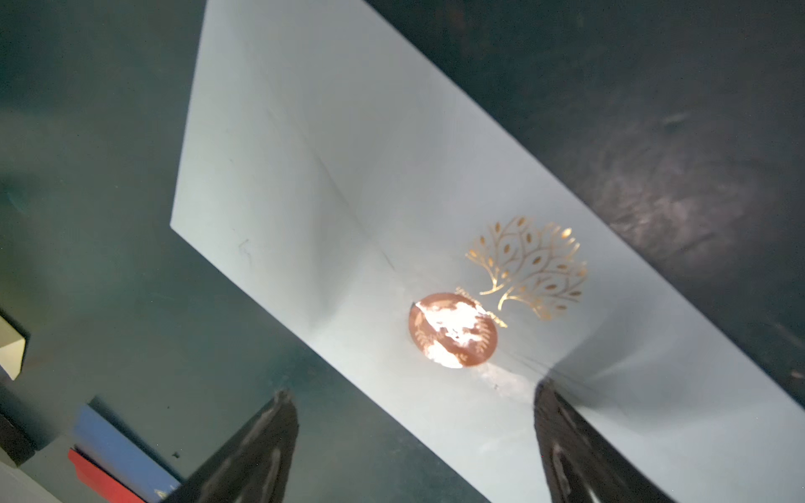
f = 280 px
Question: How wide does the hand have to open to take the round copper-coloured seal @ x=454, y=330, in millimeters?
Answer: 30 mm wide.

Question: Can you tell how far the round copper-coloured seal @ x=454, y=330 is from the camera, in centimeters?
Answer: Estimated at 9.5 cm.

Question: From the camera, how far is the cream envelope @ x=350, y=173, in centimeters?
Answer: About 8.5 cm from the camera.

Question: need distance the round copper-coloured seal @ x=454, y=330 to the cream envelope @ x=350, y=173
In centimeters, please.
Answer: They're about 5.8 cm apart.

